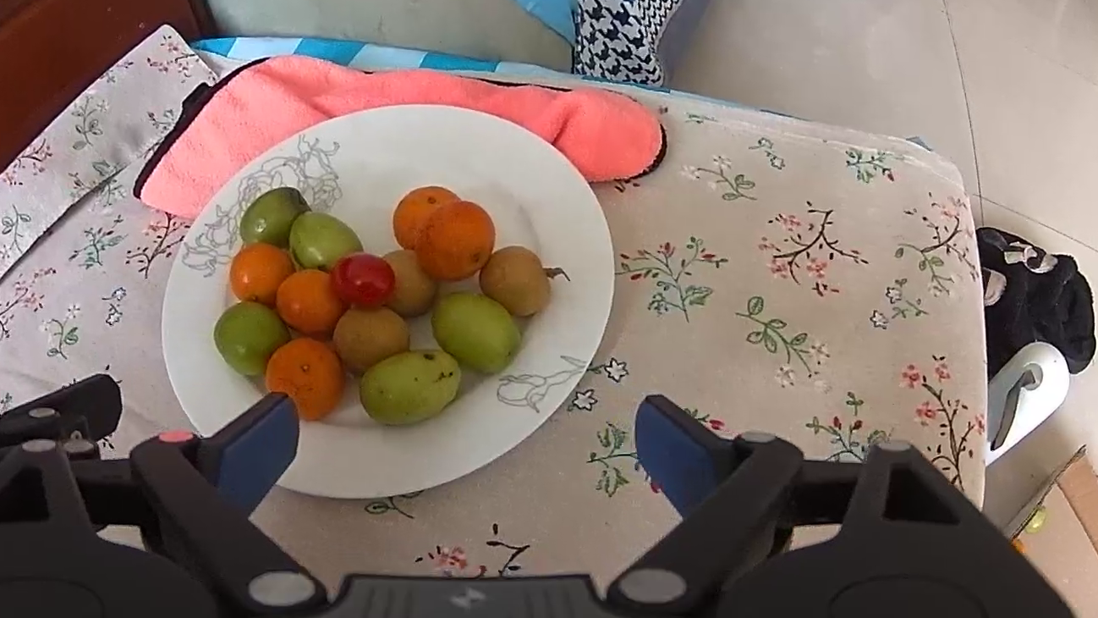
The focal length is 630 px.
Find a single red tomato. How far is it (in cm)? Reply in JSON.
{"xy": [363, 279], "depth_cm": 23.5}
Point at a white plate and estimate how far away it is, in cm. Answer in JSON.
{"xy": [560, 228], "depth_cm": 27.4}
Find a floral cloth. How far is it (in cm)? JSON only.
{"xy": [797, 279], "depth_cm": 26.3}
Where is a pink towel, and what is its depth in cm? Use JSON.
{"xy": [391, 93], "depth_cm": 33.9}
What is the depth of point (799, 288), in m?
0.260
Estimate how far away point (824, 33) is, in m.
0.960
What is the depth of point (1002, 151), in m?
0.723
